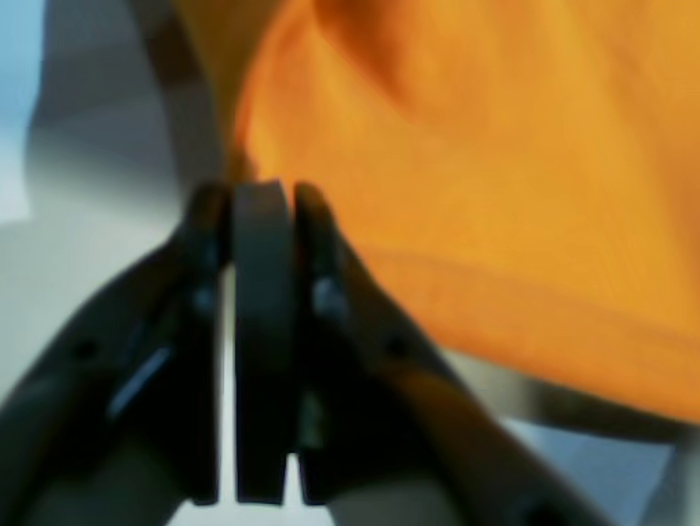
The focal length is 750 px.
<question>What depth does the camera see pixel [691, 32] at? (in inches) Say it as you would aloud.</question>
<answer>Ten inches.</answer>
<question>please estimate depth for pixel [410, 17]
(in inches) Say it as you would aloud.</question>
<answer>Eight inches.</answer>
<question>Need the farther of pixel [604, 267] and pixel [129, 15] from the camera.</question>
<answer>Pixel [604, 267].</answer>
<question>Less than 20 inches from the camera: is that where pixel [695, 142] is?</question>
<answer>Yes.</answer>
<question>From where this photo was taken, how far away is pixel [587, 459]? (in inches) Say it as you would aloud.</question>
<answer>Ten inches.</answer>
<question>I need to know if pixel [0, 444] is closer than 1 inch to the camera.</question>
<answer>No.</answer>
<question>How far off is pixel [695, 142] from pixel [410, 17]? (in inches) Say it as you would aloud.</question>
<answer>Five inches.</answer>
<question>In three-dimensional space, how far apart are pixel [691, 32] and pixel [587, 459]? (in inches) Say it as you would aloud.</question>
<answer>Six inches.</answer>
